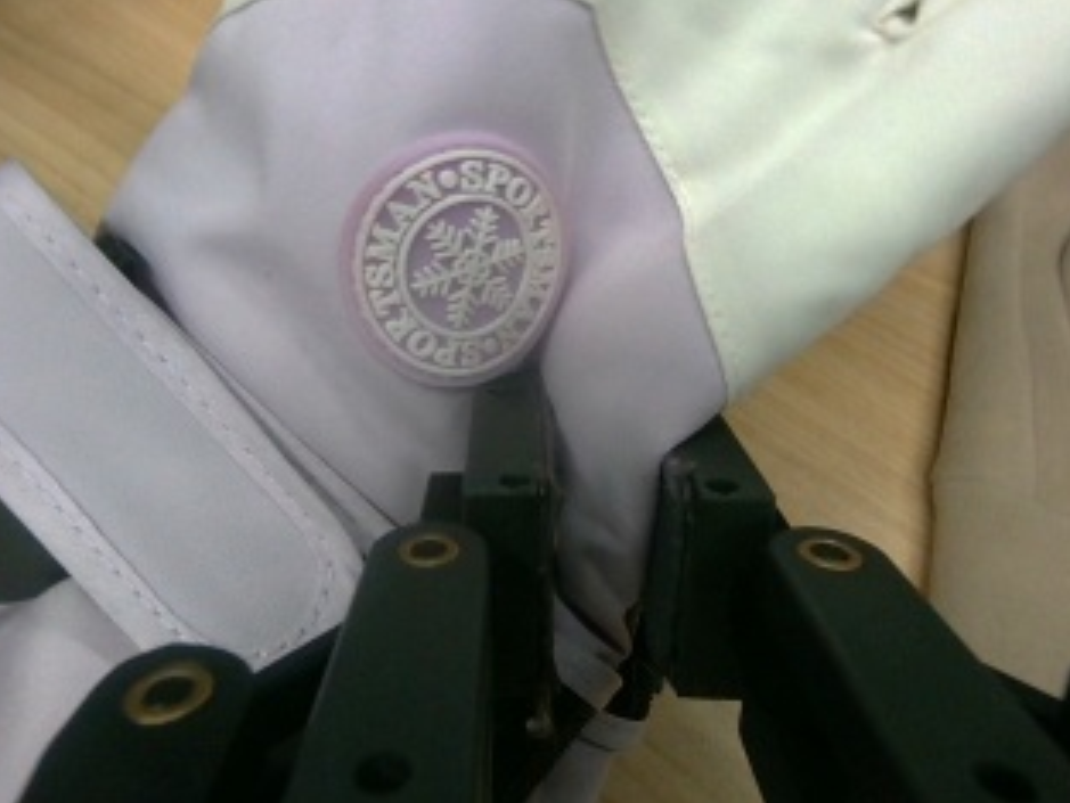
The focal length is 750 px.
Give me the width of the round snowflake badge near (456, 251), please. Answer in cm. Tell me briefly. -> Around 2.4 cm across.
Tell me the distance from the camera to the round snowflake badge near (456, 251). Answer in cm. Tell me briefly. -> 8.3 cm or so.
